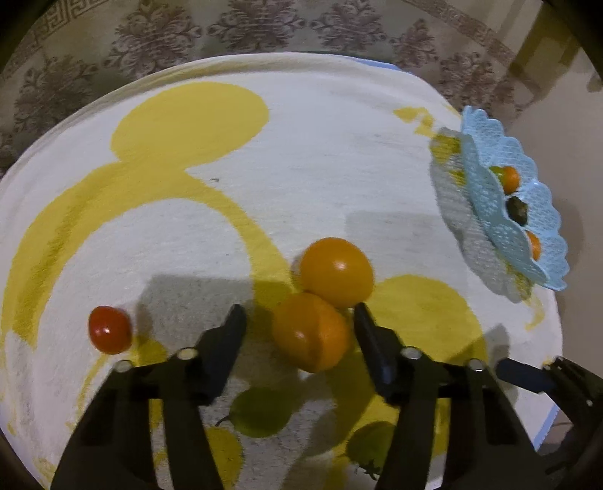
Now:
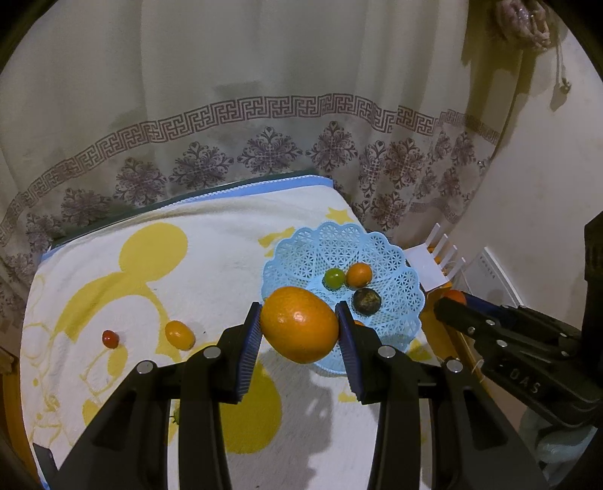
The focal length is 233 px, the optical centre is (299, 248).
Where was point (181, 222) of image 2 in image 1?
[239, 80]
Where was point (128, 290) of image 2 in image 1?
[140, 194]
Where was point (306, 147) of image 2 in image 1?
[393, 34]
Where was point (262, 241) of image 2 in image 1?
[401, 114]
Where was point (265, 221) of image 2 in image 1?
[387, 92]
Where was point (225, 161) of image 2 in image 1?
[295, 21]
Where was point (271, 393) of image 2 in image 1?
[479, 343]
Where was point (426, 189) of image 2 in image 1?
hidden
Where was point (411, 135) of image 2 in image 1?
[490, 60]
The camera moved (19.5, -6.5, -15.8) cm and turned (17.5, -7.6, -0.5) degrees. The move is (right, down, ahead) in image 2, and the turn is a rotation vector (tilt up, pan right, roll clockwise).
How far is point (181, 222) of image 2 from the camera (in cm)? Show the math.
Same point in image 1: (239, 80)
Lens distortion: too large to triangulate
Depth by eye ≈ 41.0 cm
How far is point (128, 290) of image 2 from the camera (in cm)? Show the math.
Same point in image 1: (140, 194)
Lens distortion: too large to triangulate
Depth by eye ≈ 30.8 cm
